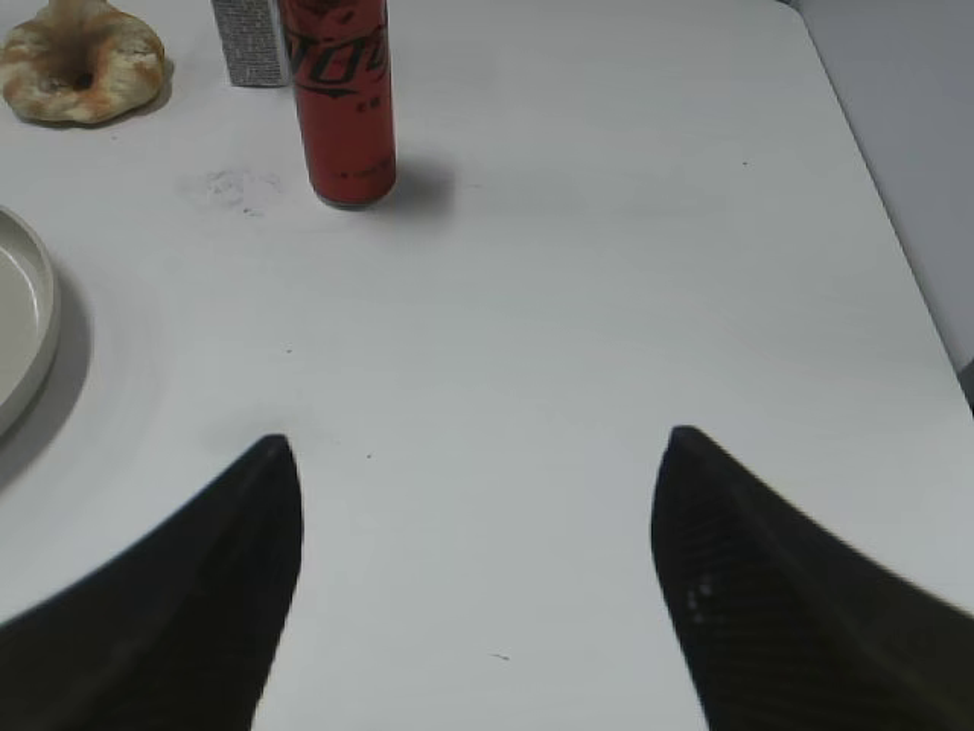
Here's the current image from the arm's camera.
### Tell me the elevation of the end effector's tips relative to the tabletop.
around 218 millimeters

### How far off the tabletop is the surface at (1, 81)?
around 25 millimeters

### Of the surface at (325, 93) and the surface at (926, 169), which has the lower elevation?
the surface at (926, 169)

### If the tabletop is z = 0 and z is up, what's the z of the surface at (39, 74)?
around 26 millimeters

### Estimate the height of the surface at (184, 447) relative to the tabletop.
around 0 millimeters

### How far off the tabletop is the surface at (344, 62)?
around 100 millimeters

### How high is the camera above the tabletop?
around 330 millimeters

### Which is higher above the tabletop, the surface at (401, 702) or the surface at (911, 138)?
the surface at (911, 138)

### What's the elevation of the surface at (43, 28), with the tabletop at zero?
around 44 millimeters

